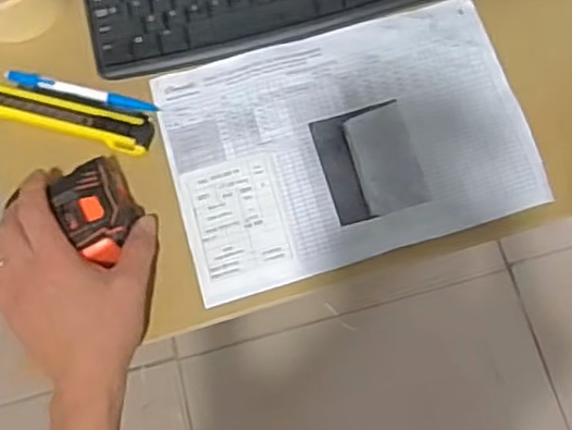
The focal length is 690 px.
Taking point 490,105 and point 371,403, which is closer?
point 490,105

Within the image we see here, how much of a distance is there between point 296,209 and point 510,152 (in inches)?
7.17

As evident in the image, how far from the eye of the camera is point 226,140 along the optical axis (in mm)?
592

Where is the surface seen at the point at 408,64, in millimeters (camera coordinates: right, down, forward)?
(108, -130, 598)

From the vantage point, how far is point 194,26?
61.3 centimetres

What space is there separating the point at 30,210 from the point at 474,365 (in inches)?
48.38

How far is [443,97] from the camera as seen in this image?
22.97 inches

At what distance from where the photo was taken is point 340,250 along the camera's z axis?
21.69 inches

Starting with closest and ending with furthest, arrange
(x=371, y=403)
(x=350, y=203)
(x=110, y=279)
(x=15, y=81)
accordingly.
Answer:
(x=110, y=279), (x=350, y=203), (x=15, y=81), (x=371, y=403)

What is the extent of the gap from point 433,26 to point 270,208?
0.727ft

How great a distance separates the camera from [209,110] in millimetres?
603

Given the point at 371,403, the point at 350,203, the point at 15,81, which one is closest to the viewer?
the point at 350,203

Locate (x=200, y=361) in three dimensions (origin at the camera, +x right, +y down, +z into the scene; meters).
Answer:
(-0.189, 0.338, 1.591)

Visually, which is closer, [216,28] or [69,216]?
[69,216]

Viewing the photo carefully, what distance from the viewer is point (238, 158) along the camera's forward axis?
1.919ft

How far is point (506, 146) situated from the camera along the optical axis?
0.56 metres

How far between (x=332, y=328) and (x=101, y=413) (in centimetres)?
115.2

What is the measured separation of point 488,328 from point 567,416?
0.842 ft

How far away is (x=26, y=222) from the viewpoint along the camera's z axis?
521 millimetres

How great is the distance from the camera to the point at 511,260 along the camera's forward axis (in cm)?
158.2

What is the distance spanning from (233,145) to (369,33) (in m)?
0.15

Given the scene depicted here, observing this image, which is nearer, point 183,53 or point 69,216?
point 69,216

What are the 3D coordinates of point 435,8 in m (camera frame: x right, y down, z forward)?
(0.136, -0.185, 0.617)
